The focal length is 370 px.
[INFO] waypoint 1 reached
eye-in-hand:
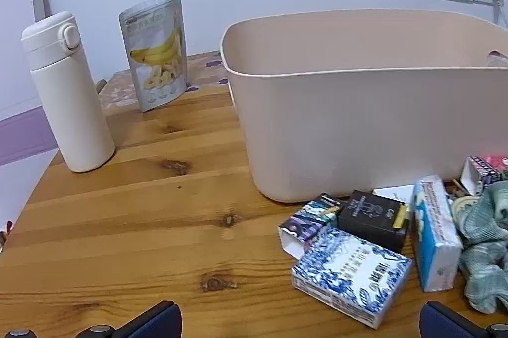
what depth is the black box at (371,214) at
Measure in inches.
Around 10.0 inches
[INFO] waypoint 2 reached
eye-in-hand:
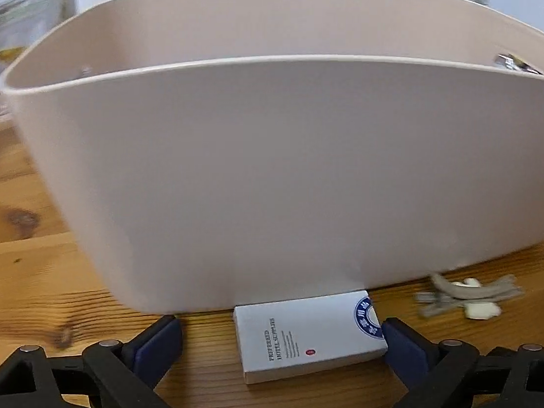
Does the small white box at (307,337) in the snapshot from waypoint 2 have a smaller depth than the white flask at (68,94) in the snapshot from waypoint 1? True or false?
True
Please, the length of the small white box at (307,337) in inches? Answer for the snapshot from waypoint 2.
Around 2.4 inches
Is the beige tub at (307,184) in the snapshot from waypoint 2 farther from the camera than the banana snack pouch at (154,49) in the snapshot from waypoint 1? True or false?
False
